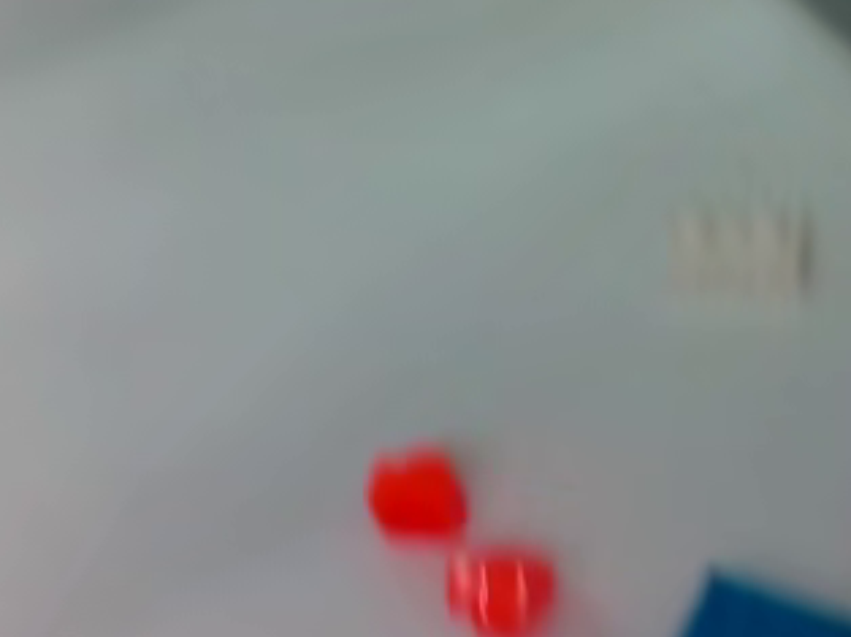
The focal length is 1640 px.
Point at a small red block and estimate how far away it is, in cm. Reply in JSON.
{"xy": [418, 500], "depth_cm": 32.0}
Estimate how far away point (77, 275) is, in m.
0.40
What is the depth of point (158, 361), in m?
0.38
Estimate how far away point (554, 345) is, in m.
0.35
